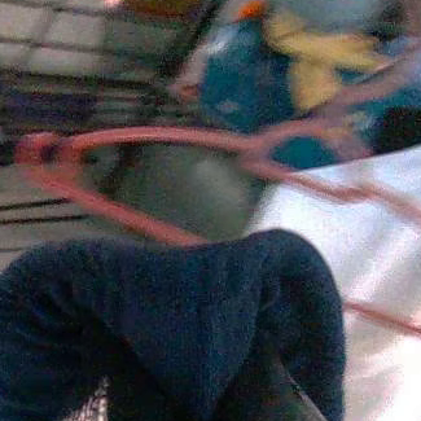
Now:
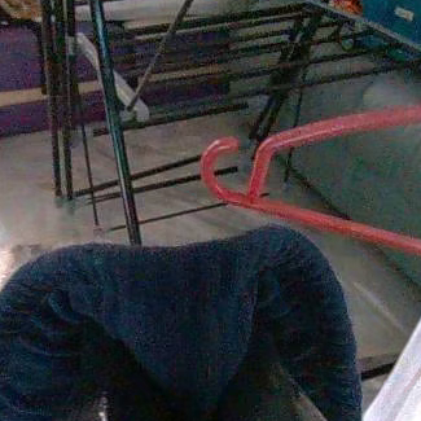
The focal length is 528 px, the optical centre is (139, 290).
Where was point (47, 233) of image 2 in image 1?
out of view
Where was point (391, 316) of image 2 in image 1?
hidden
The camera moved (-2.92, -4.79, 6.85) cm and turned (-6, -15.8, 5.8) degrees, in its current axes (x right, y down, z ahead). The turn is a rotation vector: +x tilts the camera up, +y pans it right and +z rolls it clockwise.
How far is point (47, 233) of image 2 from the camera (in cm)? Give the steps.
Match in image 1: out of view, so can't triangulate
Depth ~ 127.3 cm
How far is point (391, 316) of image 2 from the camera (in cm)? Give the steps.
Match in image 1: hidden, so can't triangulate
Depth ~ 102.5 cm
